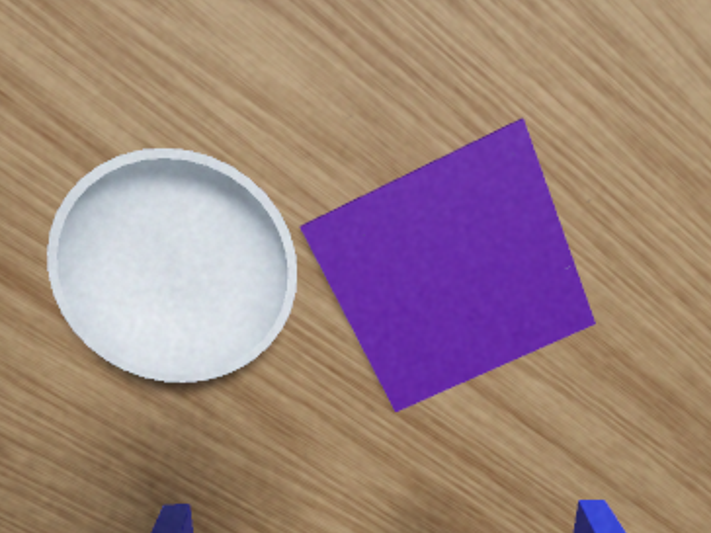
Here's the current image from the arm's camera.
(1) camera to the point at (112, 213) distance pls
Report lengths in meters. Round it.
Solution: 0.24 meters
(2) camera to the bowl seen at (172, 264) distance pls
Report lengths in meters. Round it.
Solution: 0.25 meters
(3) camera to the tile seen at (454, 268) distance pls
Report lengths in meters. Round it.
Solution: 0.26 meters
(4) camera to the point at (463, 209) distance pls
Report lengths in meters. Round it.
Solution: 0.25 meters
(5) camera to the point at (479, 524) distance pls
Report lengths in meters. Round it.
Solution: 0.30 meters
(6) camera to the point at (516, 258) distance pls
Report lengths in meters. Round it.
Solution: 0.26 meters
